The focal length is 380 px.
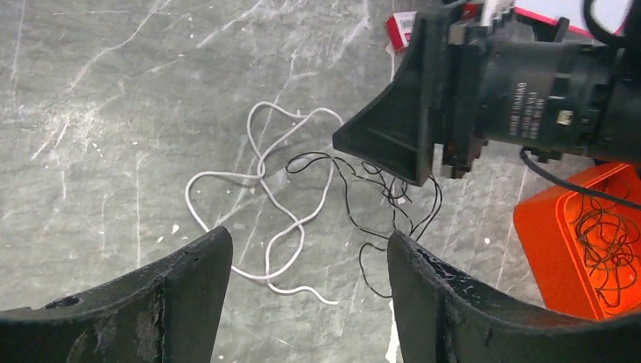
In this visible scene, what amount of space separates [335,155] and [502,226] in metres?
0.21

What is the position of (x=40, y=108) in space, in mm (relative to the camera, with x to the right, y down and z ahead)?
(-199, -52, 267)

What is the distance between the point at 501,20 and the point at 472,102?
1.95 inches

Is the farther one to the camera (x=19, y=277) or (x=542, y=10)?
(x=542, y=10)

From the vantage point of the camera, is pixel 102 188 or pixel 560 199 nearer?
pixel 102 188

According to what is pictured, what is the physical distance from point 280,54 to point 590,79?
0.812ft

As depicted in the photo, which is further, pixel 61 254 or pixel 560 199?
pixel 560 199

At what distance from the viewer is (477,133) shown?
0.21 metres

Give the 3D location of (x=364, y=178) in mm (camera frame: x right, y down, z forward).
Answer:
(41, -3, 355)

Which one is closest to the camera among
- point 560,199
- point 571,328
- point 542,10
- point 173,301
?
point 571,328

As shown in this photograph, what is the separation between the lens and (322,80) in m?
0.36

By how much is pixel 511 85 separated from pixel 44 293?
31.2 cm

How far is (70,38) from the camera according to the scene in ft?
0.93

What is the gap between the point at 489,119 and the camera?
20.6cm

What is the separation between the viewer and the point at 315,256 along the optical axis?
321 mm

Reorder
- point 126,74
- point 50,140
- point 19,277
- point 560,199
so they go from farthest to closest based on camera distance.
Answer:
point 560,199 > point 126,74 > point 50,140 > point 19,277

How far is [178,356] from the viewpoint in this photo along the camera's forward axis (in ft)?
0.31

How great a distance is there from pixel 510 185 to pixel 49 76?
0.45m

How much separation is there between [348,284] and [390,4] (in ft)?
0.98

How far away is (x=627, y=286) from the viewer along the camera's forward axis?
17.07 inches

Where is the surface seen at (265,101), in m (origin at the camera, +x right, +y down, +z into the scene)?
(-0.048, -0.070, 0.333)

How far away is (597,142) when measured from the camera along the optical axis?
18.3cm

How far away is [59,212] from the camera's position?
0.26m
